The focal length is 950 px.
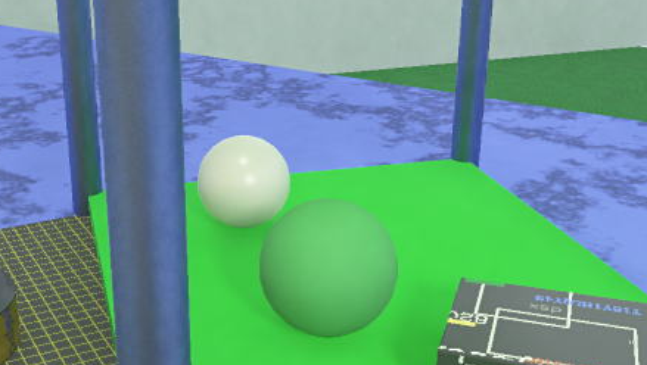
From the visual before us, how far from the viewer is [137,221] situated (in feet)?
0.785

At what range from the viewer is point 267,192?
554 mm

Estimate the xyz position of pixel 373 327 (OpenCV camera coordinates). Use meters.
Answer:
(0.024, 0.072, 0.472)

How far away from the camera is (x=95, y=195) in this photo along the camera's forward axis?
0.627 m

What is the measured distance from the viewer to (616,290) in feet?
1.697

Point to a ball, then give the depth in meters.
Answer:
(327, 267), 0.424 meters

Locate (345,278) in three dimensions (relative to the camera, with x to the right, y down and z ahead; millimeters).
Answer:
(10, 43, 425)

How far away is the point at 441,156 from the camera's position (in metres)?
0.763

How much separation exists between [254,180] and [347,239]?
134mm

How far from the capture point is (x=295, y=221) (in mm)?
438

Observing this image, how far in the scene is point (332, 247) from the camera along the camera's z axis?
426 millimetres

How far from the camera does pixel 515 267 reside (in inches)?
21.29

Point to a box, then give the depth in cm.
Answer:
[551, 361], 39.3 cm
